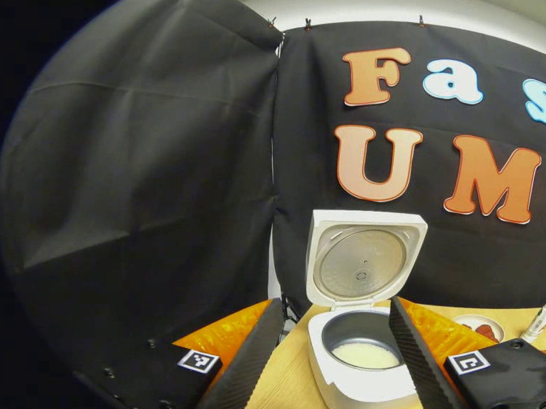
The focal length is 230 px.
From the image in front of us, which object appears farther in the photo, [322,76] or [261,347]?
[322,76]

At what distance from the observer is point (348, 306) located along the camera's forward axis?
0.446 m

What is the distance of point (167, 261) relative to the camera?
0.604m

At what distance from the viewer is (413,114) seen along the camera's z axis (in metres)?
0.636

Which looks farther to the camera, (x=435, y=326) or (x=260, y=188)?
(x=260, y=188)

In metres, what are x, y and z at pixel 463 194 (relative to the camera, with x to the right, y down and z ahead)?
(0.621, -0.045, 0.565)

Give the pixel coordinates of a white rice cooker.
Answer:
[361,385]

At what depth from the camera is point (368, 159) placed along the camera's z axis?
76.1 centimetres

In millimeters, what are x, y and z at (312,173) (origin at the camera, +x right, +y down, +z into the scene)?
(159, -146, 927)

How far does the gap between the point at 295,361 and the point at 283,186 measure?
0.759m

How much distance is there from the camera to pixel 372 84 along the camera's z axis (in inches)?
27.76

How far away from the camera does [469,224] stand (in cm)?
56.2

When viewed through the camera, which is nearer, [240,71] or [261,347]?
[261,347]

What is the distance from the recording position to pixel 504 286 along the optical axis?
47.6 centimetres

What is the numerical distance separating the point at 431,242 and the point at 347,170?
441 mm

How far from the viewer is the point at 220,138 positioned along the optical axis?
2.414 feet

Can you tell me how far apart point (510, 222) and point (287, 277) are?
1.017 meters

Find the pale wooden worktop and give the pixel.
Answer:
(293,407)

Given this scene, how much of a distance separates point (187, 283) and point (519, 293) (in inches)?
49.30
